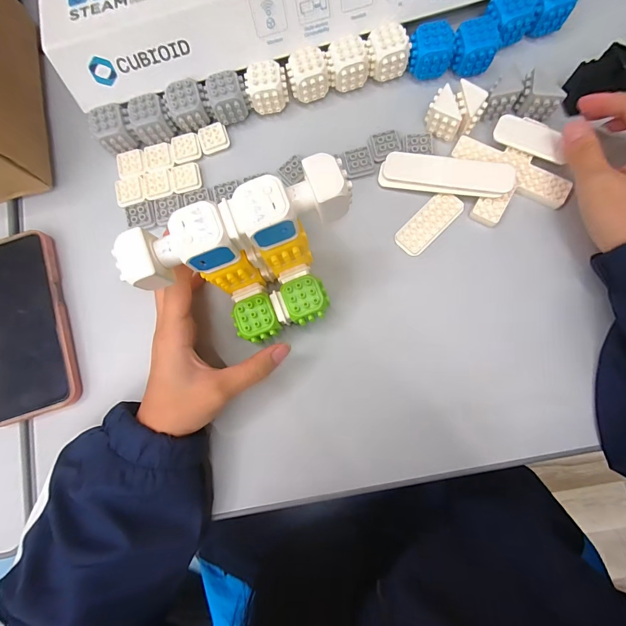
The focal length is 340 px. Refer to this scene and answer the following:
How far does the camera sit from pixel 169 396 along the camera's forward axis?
9.56 inches

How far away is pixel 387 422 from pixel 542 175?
0.252m

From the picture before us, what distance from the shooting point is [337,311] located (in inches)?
12.02

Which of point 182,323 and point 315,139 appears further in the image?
point 315,139

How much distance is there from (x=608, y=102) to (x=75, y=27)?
1.419 ft

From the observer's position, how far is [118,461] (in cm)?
24.2

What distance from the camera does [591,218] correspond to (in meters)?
0.255

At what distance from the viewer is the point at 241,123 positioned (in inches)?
13.26

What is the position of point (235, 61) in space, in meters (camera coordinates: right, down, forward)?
(-0.071, -0.230, 0.313)

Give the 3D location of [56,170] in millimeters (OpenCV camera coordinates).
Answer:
(-259, -144, 345)

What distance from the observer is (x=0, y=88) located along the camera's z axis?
0.298 m

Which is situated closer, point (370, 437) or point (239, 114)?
point (370, 437)

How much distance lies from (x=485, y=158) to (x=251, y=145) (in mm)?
218

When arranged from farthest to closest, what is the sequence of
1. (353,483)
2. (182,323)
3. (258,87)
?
(258,87) → (353,483) → (182,323)

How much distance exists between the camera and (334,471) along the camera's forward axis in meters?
0.282

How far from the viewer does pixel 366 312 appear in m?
0.307

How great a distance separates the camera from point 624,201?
0.240 m

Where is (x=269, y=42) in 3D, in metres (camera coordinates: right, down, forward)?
(-0.039, -0.243, 0.306)

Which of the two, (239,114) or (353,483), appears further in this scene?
(239,114)

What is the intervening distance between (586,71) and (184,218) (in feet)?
1.154

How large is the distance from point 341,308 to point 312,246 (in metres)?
0.061

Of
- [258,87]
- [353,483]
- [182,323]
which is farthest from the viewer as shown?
[258,87]

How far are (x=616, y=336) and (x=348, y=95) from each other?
0.312 m
